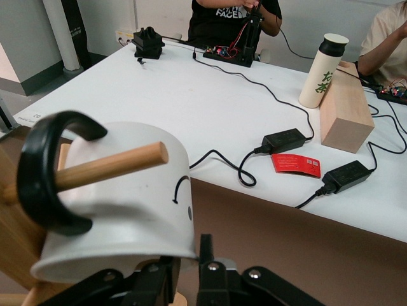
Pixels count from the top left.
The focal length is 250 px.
**How wide should I open the fingers to get around the bottle seen at [324, 70]?**
Approximately 66 mm.

**Let me check the distance from the bottle seen at [324, 70] to the white side table seen at [190, 95].**
Approximately 398 mm.

**Depth estimate for the wooden block seen at [343, 108], please.**
Approximately 636 mm.

**How far back from the lens is the bottle seen at [324, 70]?**
Approximately 708 mm.

